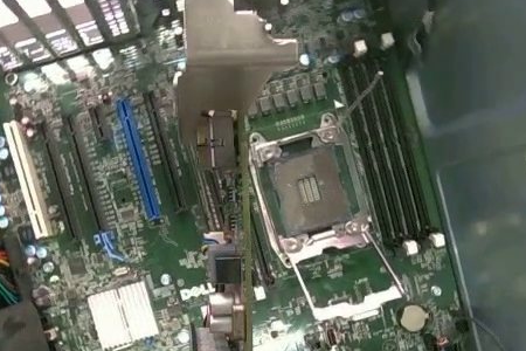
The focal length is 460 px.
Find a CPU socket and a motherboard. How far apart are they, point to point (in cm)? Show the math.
CPU socket: at (304, 174), depth ≈ 34.1 cm
Motherboard: at (117, 213), depth ≈ 34.4 cm
Difference across the image ≈ 14.2 cm
Depth difference = 34.4 − 34.1 = 0.3 cm
Straight-line distance = √(difference across the image² + depth difference²) = √(14.2² + 0.3²) = 14.2 cm
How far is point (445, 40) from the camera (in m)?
0.284
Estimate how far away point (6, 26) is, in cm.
27.6
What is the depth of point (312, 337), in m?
0.347
